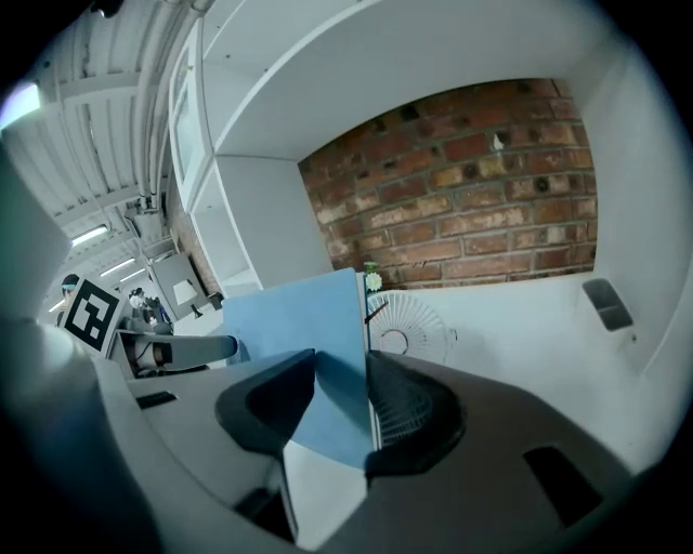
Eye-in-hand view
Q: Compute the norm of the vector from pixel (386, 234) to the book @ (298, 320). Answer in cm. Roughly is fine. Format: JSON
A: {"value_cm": 39}
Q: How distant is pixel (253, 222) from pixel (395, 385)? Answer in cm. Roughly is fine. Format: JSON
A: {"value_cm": 33}
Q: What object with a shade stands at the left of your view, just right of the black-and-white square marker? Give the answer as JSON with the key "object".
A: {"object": "lamp"}
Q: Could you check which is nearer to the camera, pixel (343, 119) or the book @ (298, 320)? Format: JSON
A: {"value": "book @ (298, 320)"}
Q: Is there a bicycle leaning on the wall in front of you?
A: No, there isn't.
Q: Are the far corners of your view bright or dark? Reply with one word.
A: Dark
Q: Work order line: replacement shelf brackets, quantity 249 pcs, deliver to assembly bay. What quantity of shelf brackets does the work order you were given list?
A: The work order lists 249 pcs of replacement shelf brackets.
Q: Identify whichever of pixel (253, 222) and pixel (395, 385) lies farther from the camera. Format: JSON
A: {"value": "pixel (253, 222)"}
